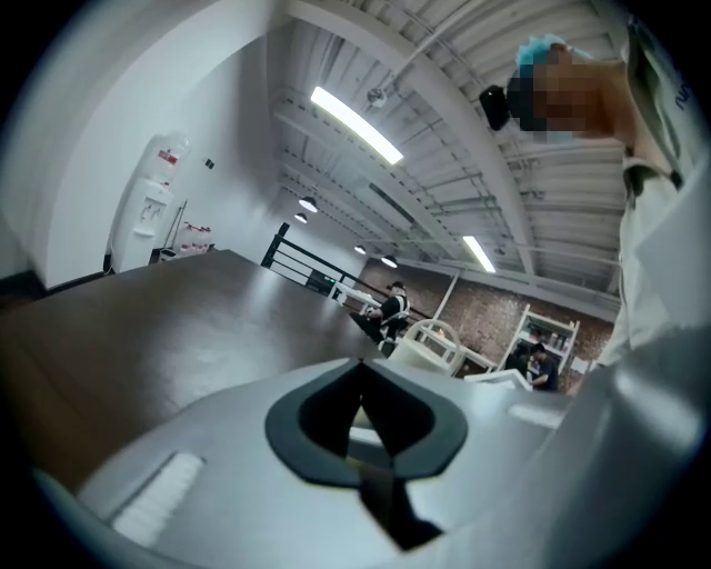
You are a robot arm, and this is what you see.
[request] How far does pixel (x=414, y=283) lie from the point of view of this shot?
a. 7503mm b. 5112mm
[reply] b
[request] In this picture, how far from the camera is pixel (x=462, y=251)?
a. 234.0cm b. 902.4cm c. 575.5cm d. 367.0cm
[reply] d
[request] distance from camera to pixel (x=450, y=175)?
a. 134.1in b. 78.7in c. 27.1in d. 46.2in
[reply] b
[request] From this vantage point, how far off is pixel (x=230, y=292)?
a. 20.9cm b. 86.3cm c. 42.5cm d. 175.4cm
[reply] c
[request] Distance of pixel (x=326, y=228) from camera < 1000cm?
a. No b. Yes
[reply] b
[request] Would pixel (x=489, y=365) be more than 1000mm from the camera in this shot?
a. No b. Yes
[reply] b
